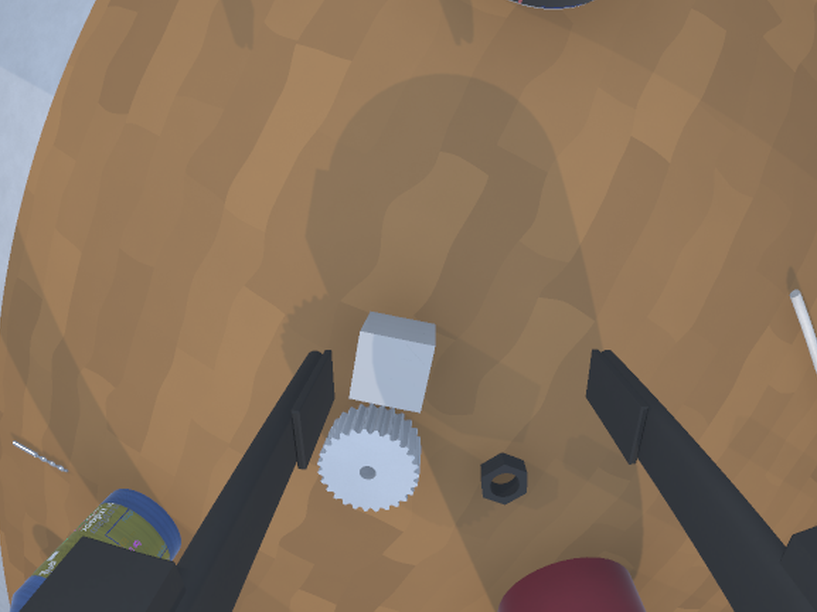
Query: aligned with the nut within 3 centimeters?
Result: No
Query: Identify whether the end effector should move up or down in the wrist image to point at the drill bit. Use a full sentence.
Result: Going by the hand-eye camera, the hand must shift toward the drill bit down.
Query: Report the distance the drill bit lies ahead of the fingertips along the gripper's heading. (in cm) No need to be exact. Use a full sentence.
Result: Depth-wise, along the approach, the drill bit lies in front of the fingers by 5 centimeters.
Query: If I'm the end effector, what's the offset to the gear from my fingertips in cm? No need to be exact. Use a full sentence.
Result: For the tool tip to get to the gear, move it 3 centimeters to the left, 4 centimeters down and 3 centimeters forward.
